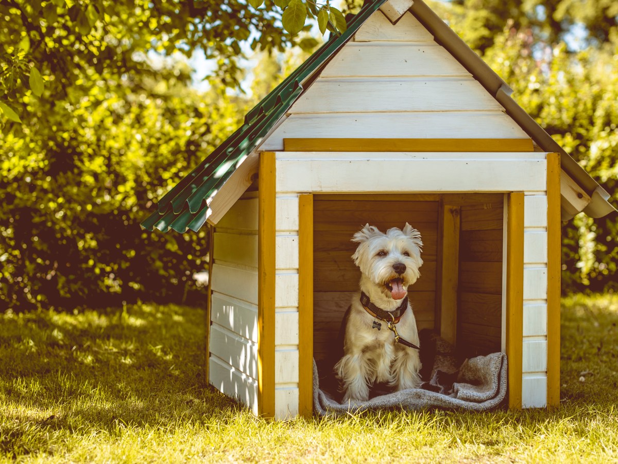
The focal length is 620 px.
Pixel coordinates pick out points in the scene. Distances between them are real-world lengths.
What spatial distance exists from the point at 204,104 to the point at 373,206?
3198mm

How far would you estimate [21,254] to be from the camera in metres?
7.71

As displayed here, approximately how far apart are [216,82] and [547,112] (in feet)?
15.4

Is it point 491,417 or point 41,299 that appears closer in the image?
point 491,417

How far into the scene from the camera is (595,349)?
6.46m

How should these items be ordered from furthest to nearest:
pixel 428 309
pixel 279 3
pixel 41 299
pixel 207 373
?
1. pixel 41 299
2. pixel 428 309
3. pixel 207 373
4. pixel 279 3

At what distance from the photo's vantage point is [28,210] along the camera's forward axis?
759 cm

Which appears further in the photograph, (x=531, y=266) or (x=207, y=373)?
(x=207, y=373)

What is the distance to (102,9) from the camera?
18.9 feet

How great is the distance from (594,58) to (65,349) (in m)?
20.5

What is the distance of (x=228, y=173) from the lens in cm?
388

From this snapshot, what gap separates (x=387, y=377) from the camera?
187 inches

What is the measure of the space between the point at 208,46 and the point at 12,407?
5.09m

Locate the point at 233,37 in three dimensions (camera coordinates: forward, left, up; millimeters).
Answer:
(7242, 881, 2271)

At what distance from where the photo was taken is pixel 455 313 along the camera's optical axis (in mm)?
5996

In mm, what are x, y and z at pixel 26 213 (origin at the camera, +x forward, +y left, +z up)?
(7602, 3469, 230)

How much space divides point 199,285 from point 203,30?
11.4 ft

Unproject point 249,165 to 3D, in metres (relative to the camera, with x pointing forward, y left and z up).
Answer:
(4.08, 0.39, 0.44)

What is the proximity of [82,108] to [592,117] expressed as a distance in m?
7.03

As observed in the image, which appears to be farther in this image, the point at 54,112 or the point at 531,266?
the point at 54,112

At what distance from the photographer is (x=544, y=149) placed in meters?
4.40

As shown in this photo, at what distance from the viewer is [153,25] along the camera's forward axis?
24.5ft

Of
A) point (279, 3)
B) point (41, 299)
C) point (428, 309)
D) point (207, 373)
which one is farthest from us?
point (41, 299)
